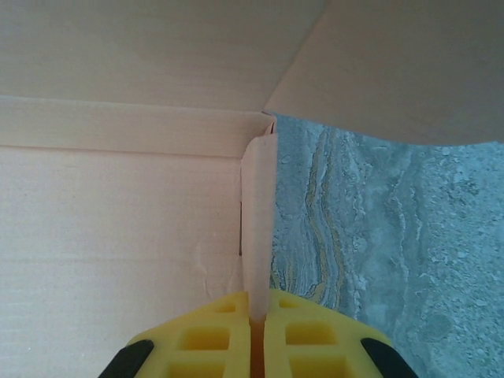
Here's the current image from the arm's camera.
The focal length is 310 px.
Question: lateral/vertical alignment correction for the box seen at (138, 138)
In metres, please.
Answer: left: 0.039, up: 0.043

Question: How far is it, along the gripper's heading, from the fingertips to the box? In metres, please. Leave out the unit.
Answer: 0.031

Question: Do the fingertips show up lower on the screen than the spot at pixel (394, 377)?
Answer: no

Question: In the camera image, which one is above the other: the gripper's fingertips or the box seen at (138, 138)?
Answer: the box seen at (138, 138)

